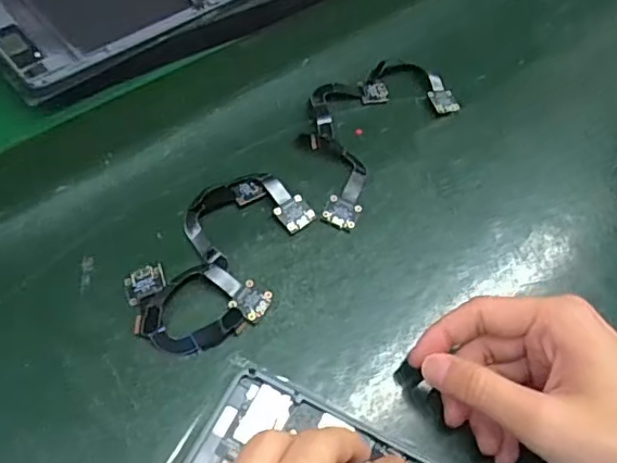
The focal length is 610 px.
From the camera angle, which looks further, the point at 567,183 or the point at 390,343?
the point at 567,183

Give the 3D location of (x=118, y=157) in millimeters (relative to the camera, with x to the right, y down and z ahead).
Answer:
(-115, -45, 381)

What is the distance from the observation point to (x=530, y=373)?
0.31 meters

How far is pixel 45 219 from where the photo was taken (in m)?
0.35

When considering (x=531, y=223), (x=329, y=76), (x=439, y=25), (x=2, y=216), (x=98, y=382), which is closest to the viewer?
(x=98, y=382)

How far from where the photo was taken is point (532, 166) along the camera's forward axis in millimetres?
406

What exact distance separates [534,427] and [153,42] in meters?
0.33

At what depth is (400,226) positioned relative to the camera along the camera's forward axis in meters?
0.38

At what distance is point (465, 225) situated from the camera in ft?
1.26

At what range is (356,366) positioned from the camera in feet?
1.09

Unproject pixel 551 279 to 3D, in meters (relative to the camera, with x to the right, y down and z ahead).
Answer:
(0.149, 0.030, 0.369)

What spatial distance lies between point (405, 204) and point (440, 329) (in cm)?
10.1

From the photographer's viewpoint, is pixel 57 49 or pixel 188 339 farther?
pixel 57 49

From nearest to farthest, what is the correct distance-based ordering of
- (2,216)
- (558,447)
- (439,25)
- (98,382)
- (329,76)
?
(558,447) < (98,382) < (2,216) < (329,76) < (439,25)

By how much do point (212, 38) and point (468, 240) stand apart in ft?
0.72

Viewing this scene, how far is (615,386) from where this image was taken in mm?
263

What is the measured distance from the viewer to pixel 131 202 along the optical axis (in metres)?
0.37

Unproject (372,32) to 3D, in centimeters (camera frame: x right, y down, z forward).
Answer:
(4.8, -15.0, 46.1)

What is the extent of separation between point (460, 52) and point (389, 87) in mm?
75

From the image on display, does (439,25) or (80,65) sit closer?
(80,65)

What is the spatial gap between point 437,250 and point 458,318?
0.07m

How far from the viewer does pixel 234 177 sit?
379 mm

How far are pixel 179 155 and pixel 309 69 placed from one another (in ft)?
0.37
